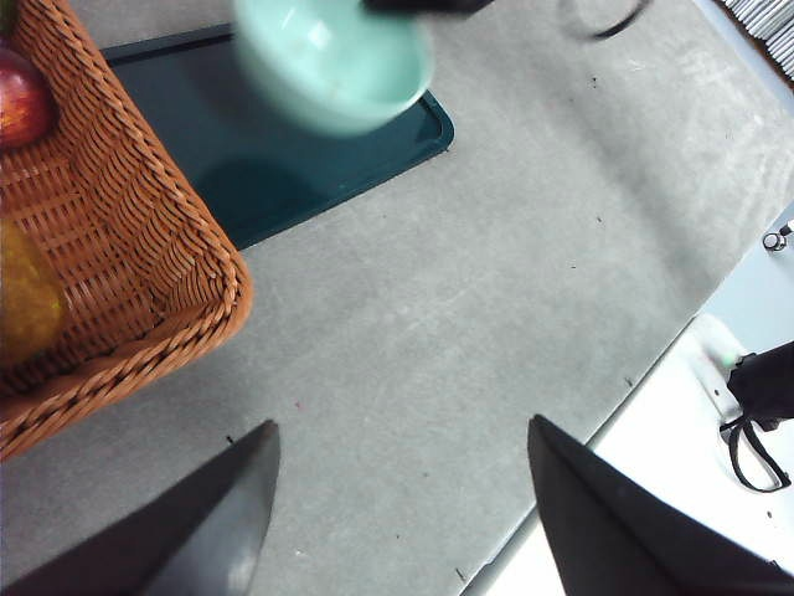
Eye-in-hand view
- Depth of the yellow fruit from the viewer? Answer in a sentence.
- Its depth is about 0.213 metres.
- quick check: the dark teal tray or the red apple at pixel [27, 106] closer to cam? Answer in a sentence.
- The red apple sits closer.
